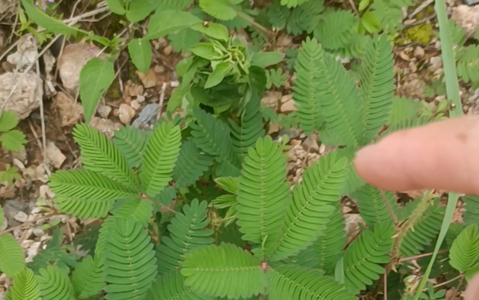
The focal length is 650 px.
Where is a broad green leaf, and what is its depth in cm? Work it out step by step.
Pixel: (94, 84)
Endpoints: (85, 122), (101, 60)
Apparent size = √((101 − 85)² + (122 − 60)²) = 64 px
Physical size ≈ 2.4 cm
Distance = focal length × physical size / apparent size = 650 × 2.4 / 64 = 24.4 cm
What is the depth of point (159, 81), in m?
0.28
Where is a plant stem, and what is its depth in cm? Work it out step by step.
Pixel: (254, 23)
Endpoints: (236, 11), (272, 35)
Apparent size = √((272 − 236)² + (35 − 11)²) = 43 px
Physical size ≈ 1.8 cm
Distance = focal length × physical size / apparent size = 650 × 1.8 / 43 = 27.2 cm
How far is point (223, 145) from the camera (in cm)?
22.9
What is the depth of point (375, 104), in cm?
20.2
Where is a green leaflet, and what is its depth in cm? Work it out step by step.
Pixel: (263, 192)
Endpoints: (260, 257), (267, 136)
Apparent size = √((267 − 260)² + (257 − 136)²) = 121 px
Physical size ≈ 3.4 cm
Distance = focal length × physical size / apparent size = 650 × 3.4 / 121 = 18.3 cm
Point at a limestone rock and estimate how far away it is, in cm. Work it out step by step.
Pixel: (75, 63)
Endpoints: (63, 86), (86, 43)
Apparent size = √((86 − 63)² + (86 − 43)²) = 49 px
Physical size ≈ 2.1 cm
Distance = focal length × physical size / apparent size = 650 × 2.1 / 49 = 27.9 cm
